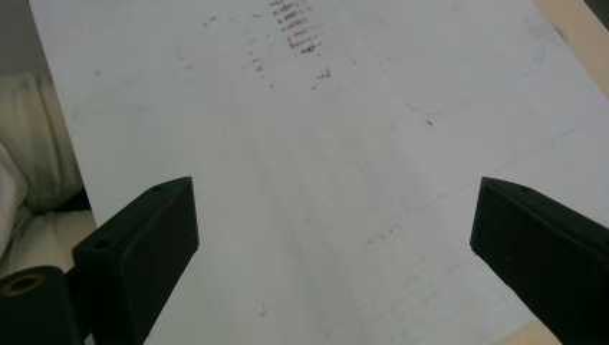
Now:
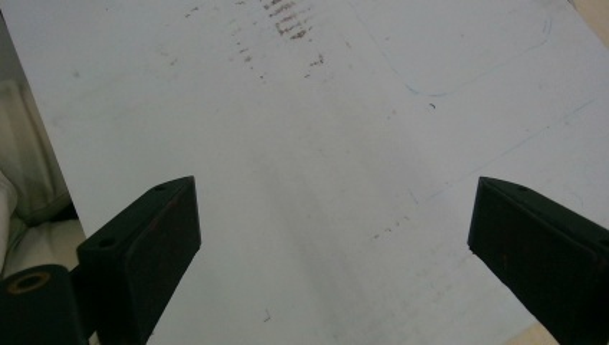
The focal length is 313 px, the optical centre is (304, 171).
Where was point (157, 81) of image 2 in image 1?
[173, 83]
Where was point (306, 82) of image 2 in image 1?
[313, 94]
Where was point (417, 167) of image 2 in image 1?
[412, 179]
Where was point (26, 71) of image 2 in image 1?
[51, 67]
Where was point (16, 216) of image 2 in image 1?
[23, 205]
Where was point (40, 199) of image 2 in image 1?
[48, 189]
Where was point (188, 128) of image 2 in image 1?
[200, 130]
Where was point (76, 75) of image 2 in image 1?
[98, 73]
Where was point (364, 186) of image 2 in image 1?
[361, 193]
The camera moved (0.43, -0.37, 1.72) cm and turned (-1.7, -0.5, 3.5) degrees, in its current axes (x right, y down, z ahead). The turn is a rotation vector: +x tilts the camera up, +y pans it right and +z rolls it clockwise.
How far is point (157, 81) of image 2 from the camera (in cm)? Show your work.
Match in image 1: (173, 83)
Lens distortion: small
With the camera's turn undone = (173, 83) rotated by (1.7, 0.5, -3.5) degrees = (170, 81)
Shift in x = 170 − 157 = 13 px
Pixels from centre = 170 − 304 = -134 px
Depth = (focal length × move right − pixels from centre × move ahead) ÷ shift = (313 × 0.43 − (-134) × 1.72) ÷ 13 = (134.59 − (-230.48)) ÷ 13 = 365.07 ÷ 13 = 28.1 cm
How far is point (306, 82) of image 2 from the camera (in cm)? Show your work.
Match in image 1: (313, 94)
Lens distortion: small
With the camera's turn undone = (313, 94) rotated by (1.7, 0.5, -3.5) degrees = (311, 84)
Shift in x = 311 − 306 = 5 px, too small to triangulate
Depth ≈ 28.9 cm
